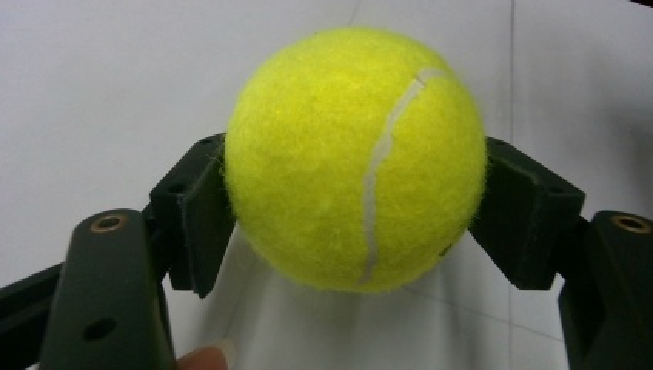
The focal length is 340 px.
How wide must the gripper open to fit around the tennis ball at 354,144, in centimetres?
5 cm
